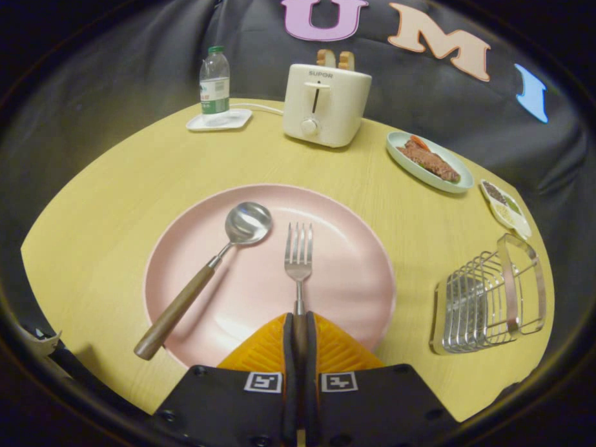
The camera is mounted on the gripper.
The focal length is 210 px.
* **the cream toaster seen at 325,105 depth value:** 0.281 m.
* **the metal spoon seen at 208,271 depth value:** 0.154 m.
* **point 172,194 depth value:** 0.251 m.
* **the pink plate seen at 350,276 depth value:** 0.187 m.
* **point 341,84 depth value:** 0.246 m.
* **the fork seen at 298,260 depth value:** 0.194 m.
